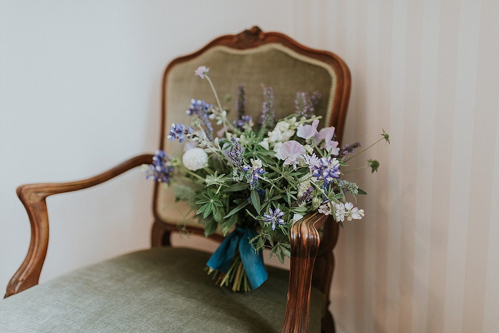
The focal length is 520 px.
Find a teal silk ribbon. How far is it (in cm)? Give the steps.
Location: (245, 253)
Edge pixels: (223, 240), (266, 279)
Apparent size = √((266 − 223)² + (279 − 240)²) = 58 px
Real size ≈ 10.1 cm
Depth = focal length × real size / apparent size = 520 × 10.1 / 58 = 90.6 cm
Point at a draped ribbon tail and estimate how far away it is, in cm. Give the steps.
Location: (252, 259)
Edge pixels: (244, 228), (258, 286)
Apparent size = √((258 − 244)² + (286 − 228)²) = 60 px
Real size ≈ 10.3 cm
Depth = focal length × real size / apparent size = 520 × 10.3 / 60 = 89.3 cm
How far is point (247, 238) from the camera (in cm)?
90.1
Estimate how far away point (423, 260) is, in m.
0.978
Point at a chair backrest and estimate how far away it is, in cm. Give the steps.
Location: (250, 73)
Edge pixels: (160, 148), (328, 52)
Apparent size = √((328 − 160)² + (148 − 52)²) = 193 px
Real size ≈ 41.3 cm
Depth = focal length × real size / apparent size = 520 × 41.3 / 193 = 111.3 cm
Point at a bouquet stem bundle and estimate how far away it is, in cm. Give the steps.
Location: (232, 276)
Edge pixels: (205, 269), (247, 279)
Apparent size = √((247 − 205)² + (279 − 269)²) = 43 px
Real size ≈ 7.8 cm
Depth = focal length × real size / apparent size = 520 × 7.8 / 43 = 94.3 cm
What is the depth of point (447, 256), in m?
0.936
